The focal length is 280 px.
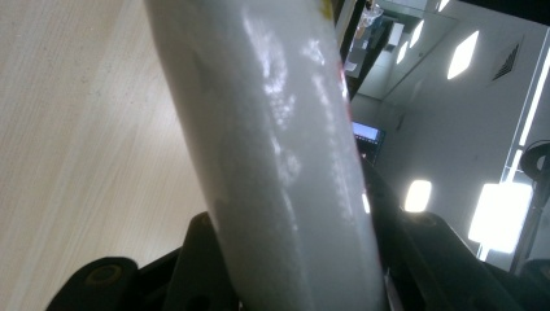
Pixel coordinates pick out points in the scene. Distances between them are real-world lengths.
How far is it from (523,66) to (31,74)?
12.781 ft

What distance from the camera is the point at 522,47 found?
291.7cm

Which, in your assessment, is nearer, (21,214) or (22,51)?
(22,51)

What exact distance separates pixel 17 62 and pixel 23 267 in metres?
0.14

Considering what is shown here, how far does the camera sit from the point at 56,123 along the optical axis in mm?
185

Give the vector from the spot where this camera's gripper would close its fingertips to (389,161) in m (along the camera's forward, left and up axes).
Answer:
(4.119, -1.723, -0.084)

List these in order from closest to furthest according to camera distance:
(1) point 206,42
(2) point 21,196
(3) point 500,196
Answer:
(1) point 206,42 < (2) point 21,196 < (3) point 500,196

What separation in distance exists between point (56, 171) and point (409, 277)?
22.8 centimetres

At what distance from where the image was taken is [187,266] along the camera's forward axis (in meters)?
0.07

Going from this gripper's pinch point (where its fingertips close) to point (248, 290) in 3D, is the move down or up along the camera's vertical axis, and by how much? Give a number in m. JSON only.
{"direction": "down", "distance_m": 0.023}

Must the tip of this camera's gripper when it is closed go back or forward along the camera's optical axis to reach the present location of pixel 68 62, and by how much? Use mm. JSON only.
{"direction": "forward", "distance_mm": 68}

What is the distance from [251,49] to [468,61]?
4368 mm

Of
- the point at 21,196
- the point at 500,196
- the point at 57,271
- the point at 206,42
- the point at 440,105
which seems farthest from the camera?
the point at 440,105

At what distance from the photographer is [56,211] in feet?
0.68

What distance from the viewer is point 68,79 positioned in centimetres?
18.4

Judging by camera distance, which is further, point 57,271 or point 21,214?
point 57,271

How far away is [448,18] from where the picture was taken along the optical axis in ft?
12.39

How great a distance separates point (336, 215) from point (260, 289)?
23 mm

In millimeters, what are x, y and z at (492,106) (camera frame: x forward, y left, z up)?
(3050, -2375, 529)

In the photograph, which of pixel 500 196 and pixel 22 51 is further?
pixel 500 196

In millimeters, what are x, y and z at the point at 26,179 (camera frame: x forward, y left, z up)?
(177, 157, -15)

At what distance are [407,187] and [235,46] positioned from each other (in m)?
4.34

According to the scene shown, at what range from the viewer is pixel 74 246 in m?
0.24

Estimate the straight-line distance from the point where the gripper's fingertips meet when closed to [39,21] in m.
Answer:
0.17

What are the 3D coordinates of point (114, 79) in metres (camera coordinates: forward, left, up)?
(0.224, 0.128, 0.061)

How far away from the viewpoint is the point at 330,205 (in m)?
0.06

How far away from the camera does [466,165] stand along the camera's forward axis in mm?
3204
